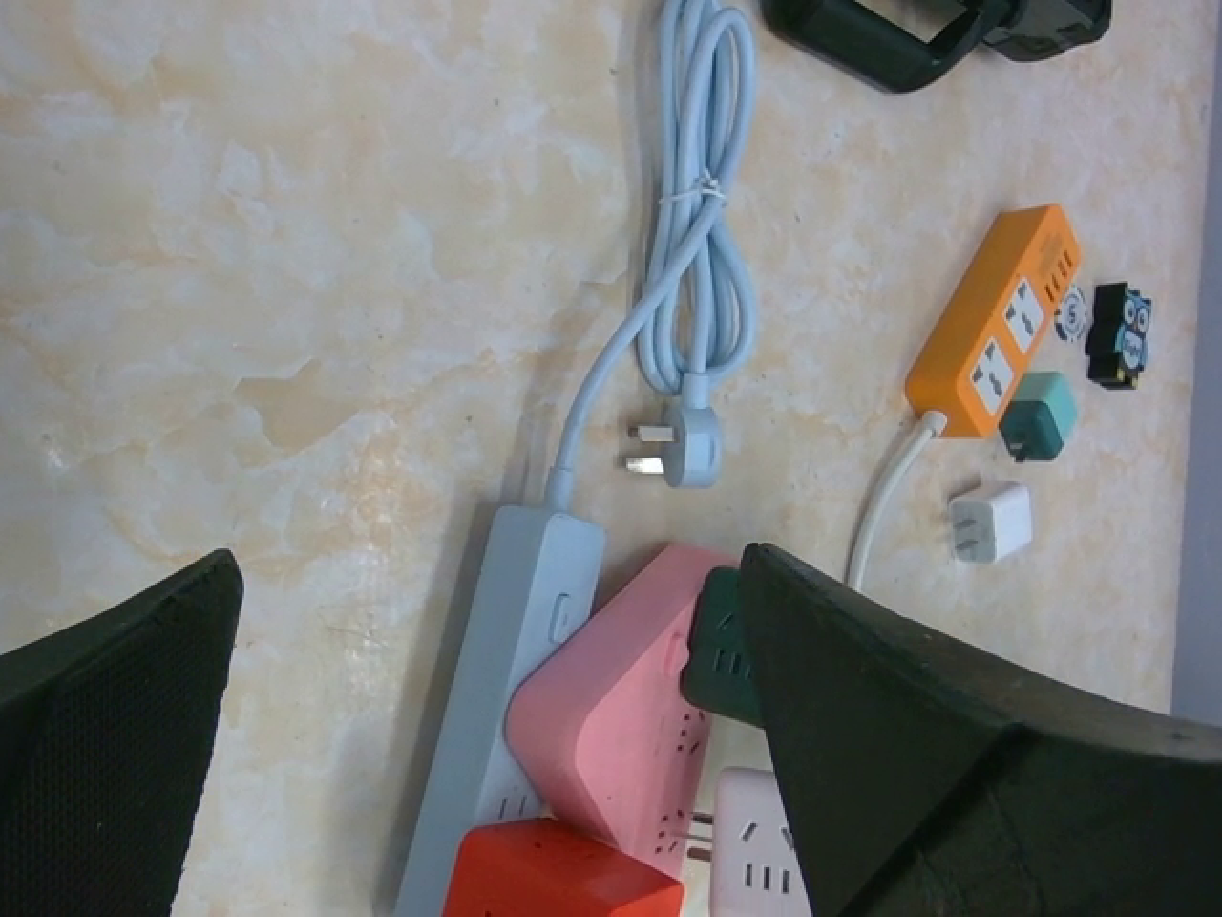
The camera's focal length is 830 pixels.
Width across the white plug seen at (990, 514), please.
0.047 m.

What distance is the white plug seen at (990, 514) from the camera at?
0.483 m.

